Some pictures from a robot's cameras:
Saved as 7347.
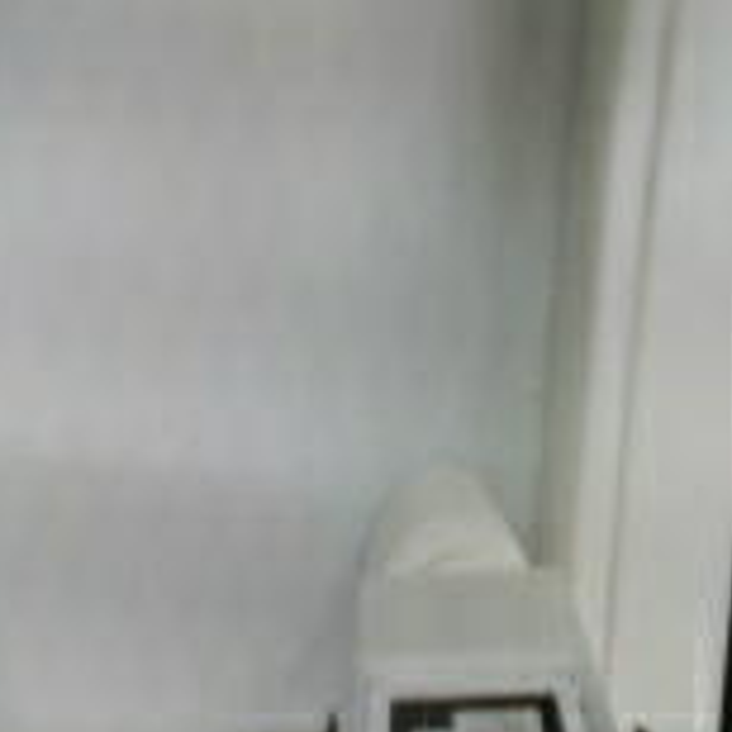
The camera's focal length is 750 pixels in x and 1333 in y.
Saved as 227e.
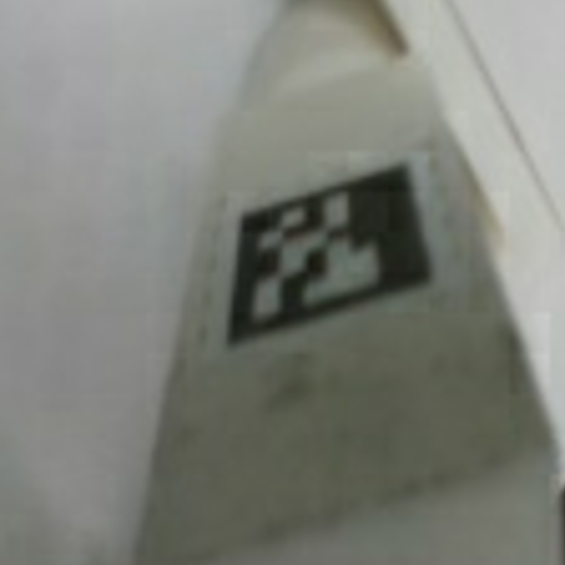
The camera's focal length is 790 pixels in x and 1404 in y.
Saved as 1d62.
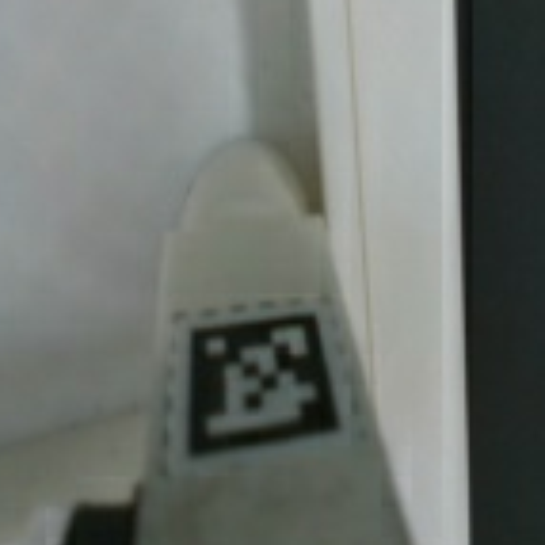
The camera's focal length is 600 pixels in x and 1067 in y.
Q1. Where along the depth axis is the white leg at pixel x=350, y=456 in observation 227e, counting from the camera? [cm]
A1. 6.2 centimeters

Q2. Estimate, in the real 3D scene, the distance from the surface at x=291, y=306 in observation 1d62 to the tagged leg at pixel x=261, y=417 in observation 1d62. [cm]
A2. 1.9 centimeters

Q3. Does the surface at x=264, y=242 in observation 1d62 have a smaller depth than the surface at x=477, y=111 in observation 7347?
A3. Yes

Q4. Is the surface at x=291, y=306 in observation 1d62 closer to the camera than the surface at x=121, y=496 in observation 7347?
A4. Yes

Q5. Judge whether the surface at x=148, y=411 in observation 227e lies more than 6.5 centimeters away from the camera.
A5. Yes

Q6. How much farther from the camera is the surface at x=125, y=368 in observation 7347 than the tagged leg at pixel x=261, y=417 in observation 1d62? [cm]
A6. 5.9 centimeters

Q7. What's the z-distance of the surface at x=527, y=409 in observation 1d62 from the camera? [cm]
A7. 16.9 centimeters

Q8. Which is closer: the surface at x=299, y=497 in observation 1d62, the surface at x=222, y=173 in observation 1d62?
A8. The surface at x=299, y=497 in observation 1d62

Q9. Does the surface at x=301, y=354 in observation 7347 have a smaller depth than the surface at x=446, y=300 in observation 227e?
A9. No

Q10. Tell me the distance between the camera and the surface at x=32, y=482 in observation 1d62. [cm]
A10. 14.9 centimeters

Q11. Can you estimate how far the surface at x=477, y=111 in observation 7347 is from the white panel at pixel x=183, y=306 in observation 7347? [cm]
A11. 6.0 centimeters

